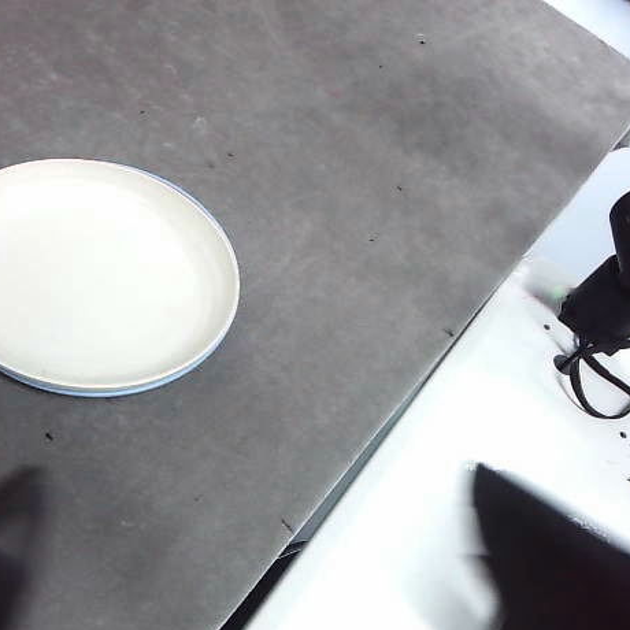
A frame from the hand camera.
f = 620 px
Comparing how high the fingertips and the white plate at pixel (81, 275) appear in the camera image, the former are lower.
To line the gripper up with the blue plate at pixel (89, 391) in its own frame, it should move 108 mm to the left and 105 mm down.
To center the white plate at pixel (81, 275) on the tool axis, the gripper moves 128 mm to the left and 50 mm down.
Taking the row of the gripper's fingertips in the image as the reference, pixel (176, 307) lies above it.
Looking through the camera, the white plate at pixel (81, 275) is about 448 mm away.
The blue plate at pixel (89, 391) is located 294 mm from the end effector's fingertips.
